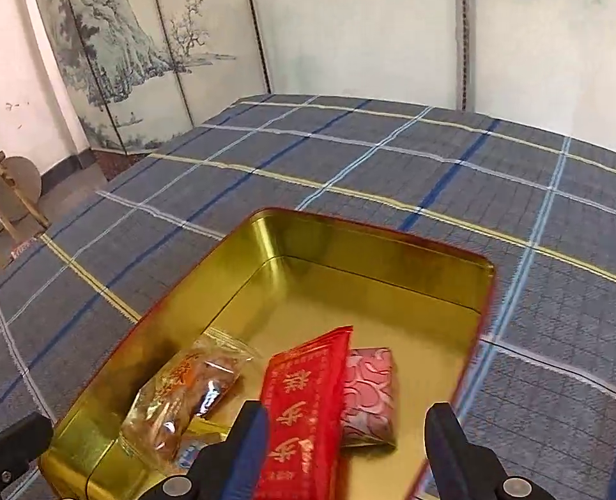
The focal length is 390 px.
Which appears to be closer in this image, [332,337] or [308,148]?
[332,337]

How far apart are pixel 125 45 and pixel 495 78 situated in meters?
1.29

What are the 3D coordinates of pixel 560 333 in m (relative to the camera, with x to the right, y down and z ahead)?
(0.165, 0.050, 0.215)

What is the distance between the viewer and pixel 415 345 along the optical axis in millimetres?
231

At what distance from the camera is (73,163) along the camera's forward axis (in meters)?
2.72

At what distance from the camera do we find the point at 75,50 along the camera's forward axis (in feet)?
4.53

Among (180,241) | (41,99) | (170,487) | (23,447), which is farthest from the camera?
(41,99)

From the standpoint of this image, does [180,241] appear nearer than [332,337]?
No

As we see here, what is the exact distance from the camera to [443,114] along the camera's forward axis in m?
0.53

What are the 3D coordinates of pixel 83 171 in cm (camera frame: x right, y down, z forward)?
(-176.1, -67.2, 269.8)

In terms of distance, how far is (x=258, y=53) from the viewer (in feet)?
2.95

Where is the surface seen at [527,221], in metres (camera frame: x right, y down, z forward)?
(0.192, -0.031, 0.310)

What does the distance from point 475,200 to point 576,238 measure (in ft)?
0.34

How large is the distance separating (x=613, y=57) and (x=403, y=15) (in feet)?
1.26

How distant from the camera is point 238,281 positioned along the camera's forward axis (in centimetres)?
28.9

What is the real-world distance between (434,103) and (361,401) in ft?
2.26

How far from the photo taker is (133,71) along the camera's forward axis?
130.3 cm

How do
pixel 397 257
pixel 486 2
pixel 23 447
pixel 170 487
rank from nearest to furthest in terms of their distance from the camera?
pixel 170 487 < pixel 23 447 < pixel 397 257 < pixel 486 2

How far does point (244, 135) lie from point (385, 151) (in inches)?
8.96

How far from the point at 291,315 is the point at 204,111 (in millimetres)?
1150

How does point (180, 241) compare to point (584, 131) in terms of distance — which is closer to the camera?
point (180, 241)

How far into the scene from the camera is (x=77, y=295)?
1.120 feet

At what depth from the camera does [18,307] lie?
355 millimetres
